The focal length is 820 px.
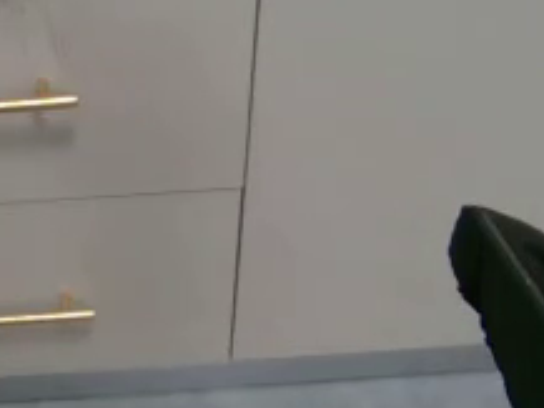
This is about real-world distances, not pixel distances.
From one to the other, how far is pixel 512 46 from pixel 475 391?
430 mm

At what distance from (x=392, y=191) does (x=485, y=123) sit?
87 mm

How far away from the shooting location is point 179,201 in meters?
0.675

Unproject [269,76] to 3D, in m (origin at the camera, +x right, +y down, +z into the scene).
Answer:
(-0.005, -0.092, 0.616)

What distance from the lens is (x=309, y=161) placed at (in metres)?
0.678

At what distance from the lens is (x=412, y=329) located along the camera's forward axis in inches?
33.52

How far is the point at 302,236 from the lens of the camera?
0.733 meters

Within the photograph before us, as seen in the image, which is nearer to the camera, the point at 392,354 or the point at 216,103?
the point at 216,103

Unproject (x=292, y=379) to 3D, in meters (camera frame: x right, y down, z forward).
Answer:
(0.018, 0.192, 0.906)

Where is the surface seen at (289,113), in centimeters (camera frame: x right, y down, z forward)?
(1.0, -6.7, 64.2)

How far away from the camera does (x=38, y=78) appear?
57.1 cm

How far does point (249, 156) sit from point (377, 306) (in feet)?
0.779

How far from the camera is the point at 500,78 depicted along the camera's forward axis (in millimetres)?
667

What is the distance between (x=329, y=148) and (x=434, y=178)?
0.102 meters

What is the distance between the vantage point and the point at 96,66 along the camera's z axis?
1.890 ft

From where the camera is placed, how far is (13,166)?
613 millimetres

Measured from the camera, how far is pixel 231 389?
0.892 m

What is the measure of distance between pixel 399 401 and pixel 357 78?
1.371 feet

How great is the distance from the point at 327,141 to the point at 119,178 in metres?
0.165
